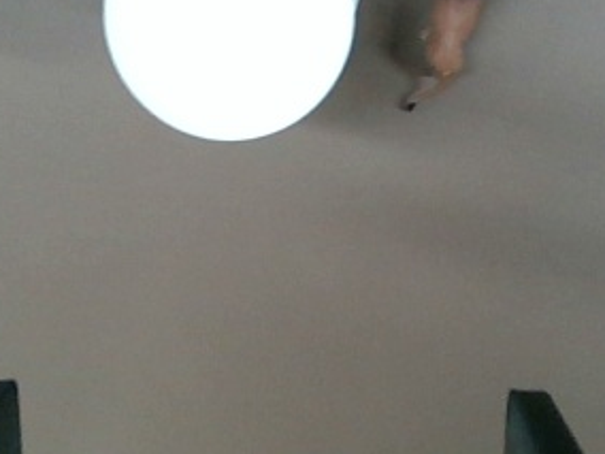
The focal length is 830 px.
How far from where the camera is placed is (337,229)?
646 millimetres

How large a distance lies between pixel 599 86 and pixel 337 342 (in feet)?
0.933

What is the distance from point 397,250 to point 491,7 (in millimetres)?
199

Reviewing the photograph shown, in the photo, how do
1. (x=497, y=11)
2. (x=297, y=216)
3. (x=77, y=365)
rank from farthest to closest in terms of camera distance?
(x=77, y=365), (x=297, y=216), (x=497, y=11)

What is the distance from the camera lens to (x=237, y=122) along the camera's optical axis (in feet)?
1.292

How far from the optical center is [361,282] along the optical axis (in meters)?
0.660

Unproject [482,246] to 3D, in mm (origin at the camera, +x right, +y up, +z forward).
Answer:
(140, -14, 647)

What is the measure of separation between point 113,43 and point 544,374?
46.5 cm

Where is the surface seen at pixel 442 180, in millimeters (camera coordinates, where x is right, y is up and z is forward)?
(107, 37, 630)

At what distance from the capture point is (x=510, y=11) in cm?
58.6

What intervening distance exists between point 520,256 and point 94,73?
355 mm

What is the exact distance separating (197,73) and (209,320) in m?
0.325

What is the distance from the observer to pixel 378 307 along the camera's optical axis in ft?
2.187

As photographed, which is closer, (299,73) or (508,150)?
(299,73)

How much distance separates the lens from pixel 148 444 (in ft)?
2.335

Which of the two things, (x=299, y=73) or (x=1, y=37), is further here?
(x=1, y=37)

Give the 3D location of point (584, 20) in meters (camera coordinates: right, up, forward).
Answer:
(0.207, 0.151, 0.587)

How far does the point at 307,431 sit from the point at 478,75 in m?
0.322

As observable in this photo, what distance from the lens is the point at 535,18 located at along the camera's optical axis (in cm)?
58.7

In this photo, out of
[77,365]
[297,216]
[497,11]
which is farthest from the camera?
[77,365]

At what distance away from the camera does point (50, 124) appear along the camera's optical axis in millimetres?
623

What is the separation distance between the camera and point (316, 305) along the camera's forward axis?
66.7 cm

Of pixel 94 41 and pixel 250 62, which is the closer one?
pixel 250 62
